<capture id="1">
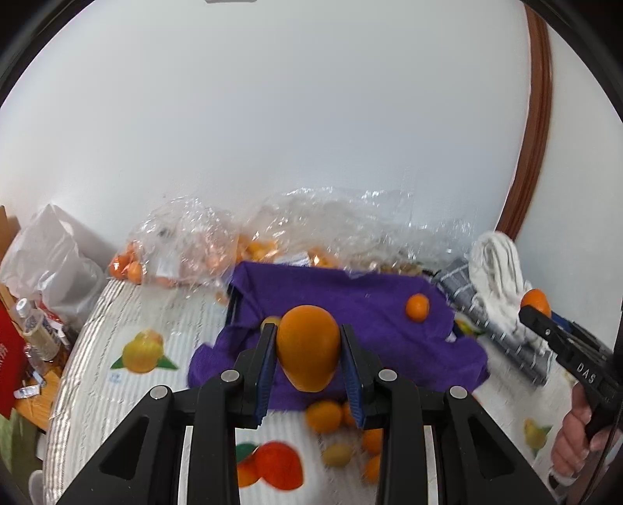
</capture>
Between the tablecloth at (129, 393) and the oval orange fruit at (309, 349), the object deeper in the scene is the tablecloth.
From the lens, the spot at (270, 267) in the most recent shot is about 36 centimetres away.
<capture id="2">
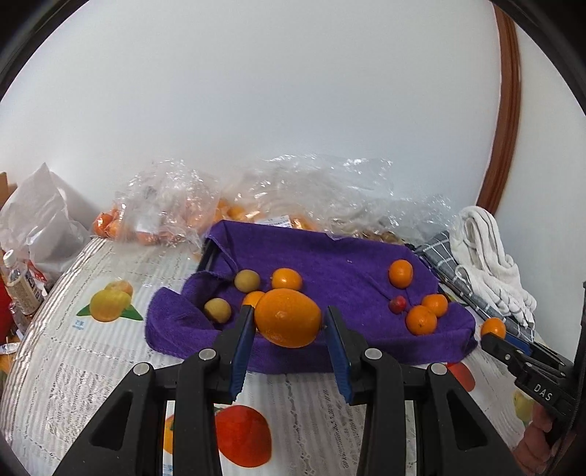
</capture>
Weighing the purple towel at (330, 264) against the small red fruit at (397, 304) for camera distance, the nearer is the small red fruit.
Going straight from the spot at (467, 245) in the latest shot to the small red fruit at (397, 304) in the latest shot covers 29 centimetres.
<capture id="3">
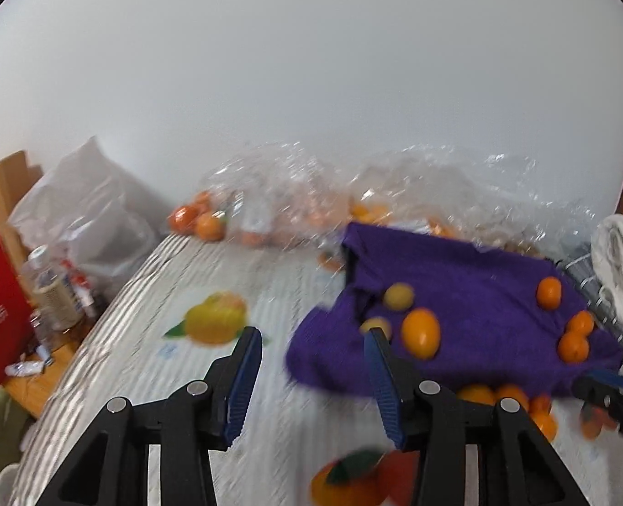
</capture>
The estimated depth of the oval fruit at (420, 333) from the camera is 20 centimetres.
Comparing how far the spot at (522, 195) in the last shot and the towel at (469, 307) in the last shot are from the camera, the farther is the spot at (522, 195) in the last shot.
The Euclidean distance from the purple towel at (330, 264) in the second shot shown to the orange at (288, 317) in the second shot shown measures 24 centimetres.
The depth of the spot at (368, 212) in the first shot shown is 41 centimetres.
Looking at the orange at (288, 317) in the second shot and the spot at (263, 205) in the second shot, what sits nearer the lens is the orange at (288, 317) in the second shot.
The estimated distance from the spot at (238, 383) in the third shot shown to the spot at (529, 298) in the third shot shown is 36 centimetres.
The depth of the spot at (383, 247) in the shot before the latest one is 36 centimetres.
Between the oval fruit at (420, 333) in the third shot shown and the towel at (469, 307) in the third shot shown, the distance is 11 centimetres.
